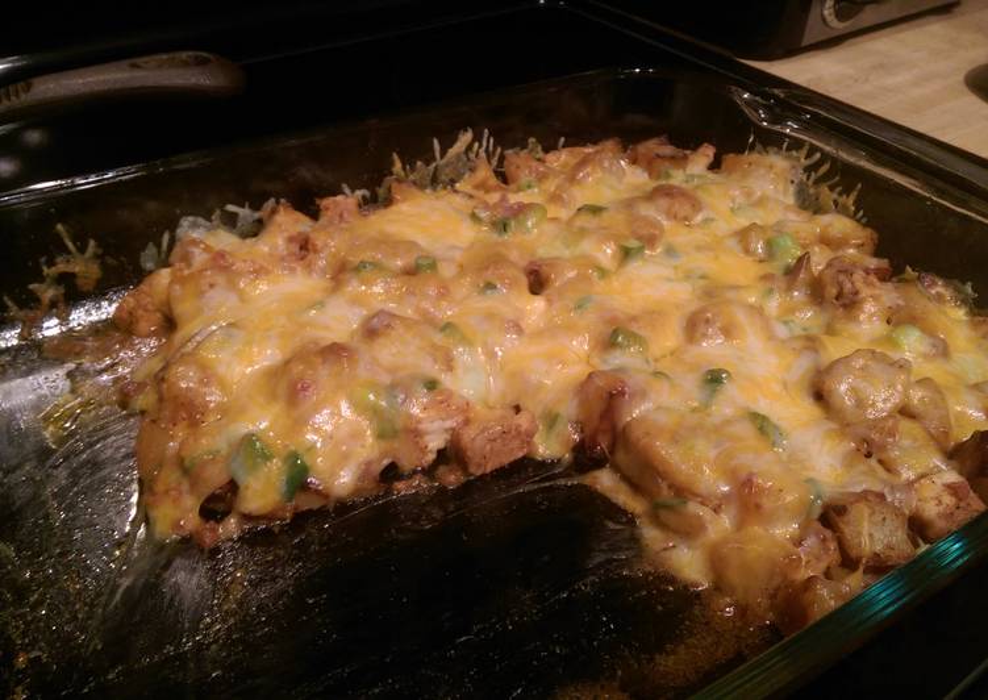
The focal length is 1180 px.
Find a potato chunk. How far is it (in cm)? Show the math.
Pixel: (870, 530)
Edges: (830, 504), (911, 558)
Size in pixels = sqrt((911 - 830)^2 + (558 - 504)^2) = 97 px
Real size ≈ 2.4 cm
Depth = focal length * real size / size in pixels = 1180 * 2.4 / 97 = 29.2 cm
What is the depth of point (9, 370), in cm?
35.0
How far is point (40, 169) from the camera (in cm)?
41.2
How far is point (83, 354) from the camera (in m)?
0.35
